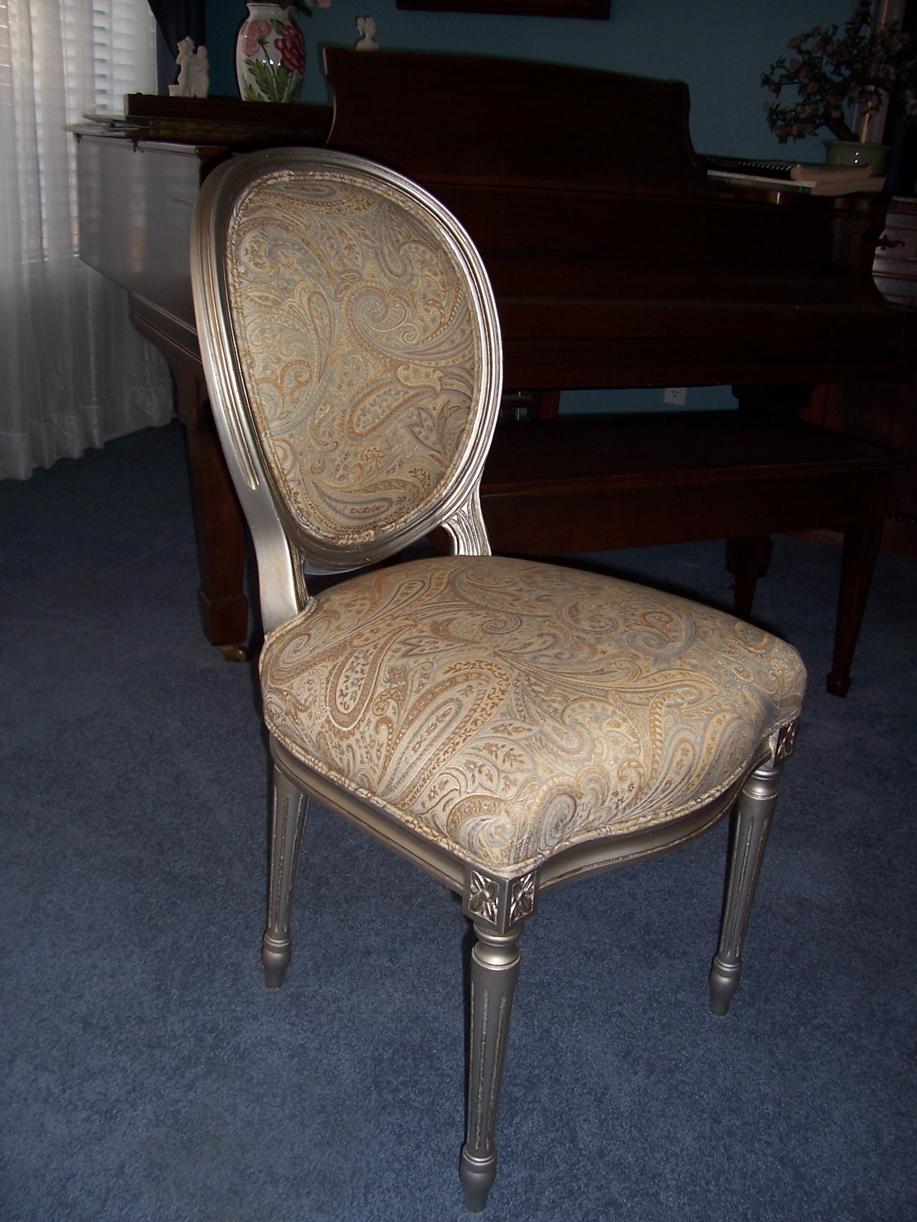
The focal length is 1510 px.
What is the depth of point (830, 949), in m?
2.221
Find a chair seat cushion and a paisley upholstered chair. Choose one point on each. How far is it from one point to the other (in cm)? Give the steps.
Chair seat cushion: at (521, 703), depth ≈ 162.3 cm
Paisley upholstered chair: at (471, 633), depth ≈ 173.1 cm
Difference across the image ≈ 9.0 cm
Depth difference = 173.1 - 162.3 = 10.8 cm
Straight-line distance = √(difference across the image² + depth difference²) = √(9.0² + 10.8²) = 14.1 cm
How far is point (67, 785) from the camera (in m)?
2.513
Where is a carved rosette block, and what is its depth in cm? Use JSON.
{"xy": [499, 898], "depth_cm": 159.0}
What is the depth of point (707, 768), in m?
1.683
